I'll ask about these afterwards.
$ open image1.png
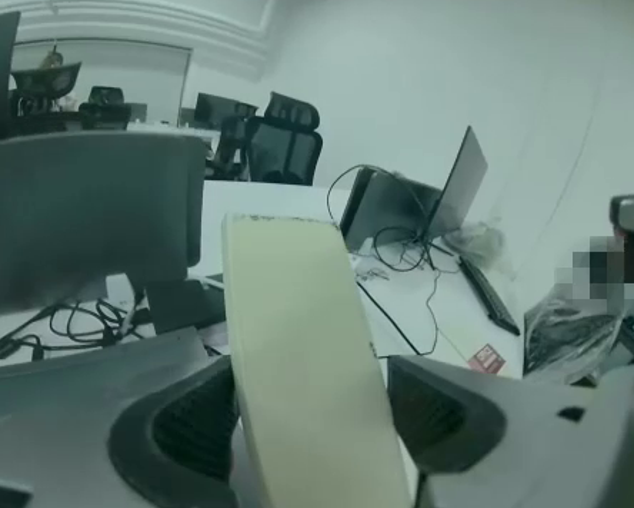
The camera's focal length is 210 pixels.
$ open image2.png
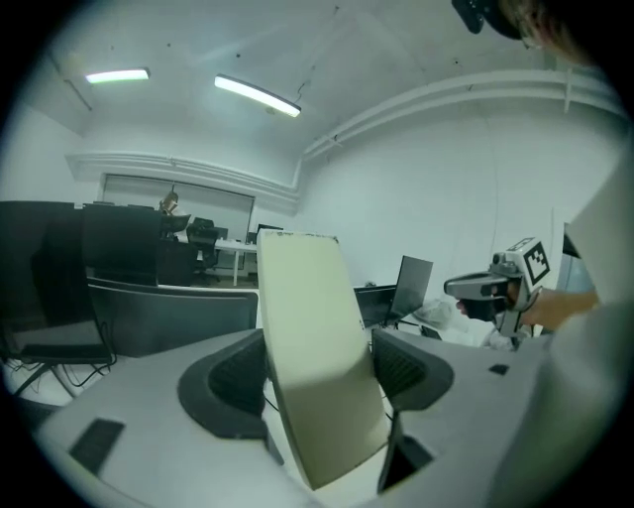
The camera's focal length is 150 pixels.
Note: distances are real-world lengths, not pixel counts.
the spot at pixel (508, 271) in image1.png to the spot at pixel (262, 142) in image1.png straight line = 160.5 centimeters
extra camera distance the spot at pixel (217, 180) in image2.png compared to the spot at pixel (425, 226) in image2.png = 123.2 centimeters
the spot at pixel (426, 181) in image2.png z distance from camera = 130.0 centimeters
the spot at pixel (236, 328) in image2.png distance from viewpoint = 40.5 centimeters
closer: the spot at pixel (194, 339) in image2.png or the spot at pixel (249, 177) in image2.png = The spot at pixel (194, 339) in image2.png
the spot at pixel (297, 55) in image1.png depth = 205.3 centimeters
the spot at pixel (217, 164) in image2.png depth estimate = 203.4 centimeters
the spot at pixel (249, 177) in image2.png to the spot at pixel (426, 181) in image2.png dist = 279.8 centimeters
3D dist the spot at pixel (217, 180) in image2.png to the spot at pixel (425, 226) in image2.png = 362.5 centimeters
